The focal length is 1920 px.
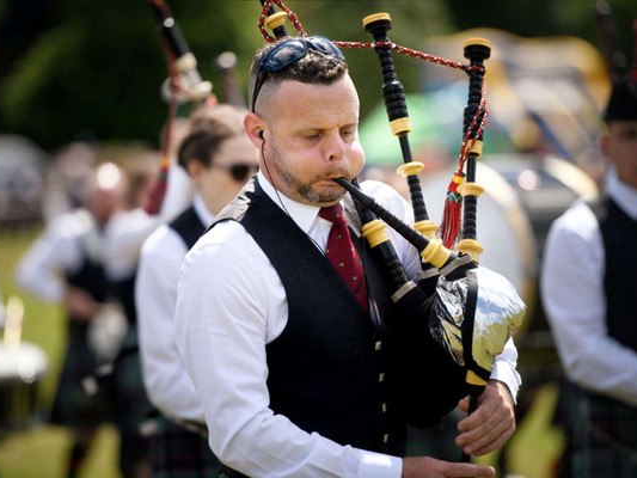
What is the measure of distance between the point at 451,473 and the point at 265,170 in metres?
0.82

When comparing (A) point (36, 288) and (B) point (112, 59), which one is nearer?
(A) point (36, 288)

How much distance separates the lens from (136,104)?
3976 cm

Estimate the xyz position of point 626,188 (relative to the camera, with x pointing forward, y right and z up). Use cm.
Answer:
(671, 108, 18)

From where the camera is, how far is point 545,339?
33.4 ft

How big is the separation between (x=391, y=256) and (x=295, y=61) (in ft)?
1.59

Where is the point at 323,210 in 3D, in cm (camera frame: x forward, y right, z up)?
(408, 1, 6)

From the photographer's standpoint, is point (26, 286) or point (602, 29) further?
point (26, 286)

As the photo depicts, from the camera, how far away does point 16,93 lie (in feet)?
146

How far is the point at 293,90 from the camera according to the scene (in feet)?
12.5

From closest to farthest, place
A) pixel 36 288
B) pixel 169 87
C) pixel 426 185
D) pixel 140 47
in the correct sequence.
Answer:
pixel 169 87 < pixel 426 185 < pixel 36 288 < pixel 140 47

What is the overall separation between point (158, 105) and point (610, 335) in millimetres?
32880

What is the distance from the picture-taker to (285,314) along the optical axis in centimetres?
388

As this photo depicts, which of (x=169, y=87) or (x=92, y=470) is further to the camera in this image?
(x=92, y=470)

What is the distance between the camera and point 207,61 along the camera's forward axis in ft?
118

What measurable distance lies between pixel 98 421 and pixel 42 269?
1155 mm

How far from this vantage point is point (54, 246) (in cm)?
1161

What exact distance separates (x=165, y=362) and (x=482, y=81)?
7.42ft

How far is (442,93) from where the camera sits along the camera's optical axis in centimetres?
2700

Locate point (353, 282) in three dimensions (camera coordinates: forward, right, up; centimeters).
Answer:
(400, 7, -9)

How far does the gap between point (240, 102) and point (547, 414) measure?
6.78 m

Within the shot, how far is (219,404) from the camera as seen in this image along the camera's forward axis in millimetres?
3739

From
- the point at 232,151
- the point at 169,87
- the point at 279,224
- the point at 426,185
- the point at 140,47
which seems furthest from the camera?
the point at 140,47
